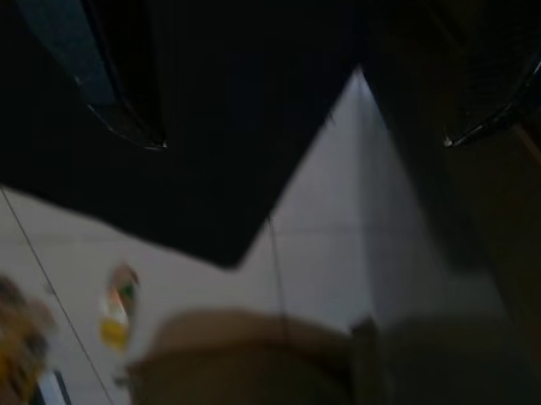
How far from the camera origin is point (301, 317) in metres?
1.075

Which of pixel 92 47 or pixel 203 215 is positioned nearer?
pixel 92 47

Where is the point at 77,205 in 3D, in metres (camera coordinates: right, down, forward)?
(-0.374, 0.005, 0.926)

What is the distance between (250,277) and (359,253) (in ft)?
0.775

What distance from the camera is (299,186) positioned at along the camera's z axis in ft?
2.876

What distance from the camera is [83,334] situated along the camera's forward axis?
3.879ft

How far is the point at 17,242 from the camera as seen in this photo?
40.00 inches

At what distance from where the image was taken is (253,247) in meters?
0.966

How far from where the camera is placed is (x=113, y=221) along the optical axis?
94.3 centimetres

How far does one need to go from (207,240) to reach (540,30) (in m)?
0.902

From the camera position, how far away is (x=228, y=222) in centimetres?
92.6

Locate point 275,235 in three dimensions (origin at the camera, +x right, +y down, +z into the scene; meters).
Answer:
(0.010, 0.064, 0.945)

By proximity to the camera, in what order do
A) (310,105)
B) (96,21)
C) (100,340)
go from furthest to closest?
(100,340) > (310,105) > (96,21)

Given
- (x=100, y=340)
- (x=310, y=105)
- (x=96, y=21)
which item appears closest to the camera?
(x=96, y=21)

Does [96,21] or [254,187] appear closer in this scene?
[96,21]

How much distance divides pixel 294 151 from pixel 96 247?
47.9cm

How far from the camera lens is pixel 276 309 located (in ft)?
3.509

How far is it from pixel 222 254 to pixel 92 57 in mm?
914

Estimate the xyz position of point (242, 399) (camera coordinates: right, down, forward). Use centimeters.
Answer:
(-5.6, 39.9, 97.5)

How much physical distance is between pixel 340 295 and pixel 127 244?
460 millimetres

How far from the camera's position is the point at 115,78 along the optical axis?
0.259ft

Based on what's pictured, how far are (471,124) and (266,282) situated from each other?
36.60 inches
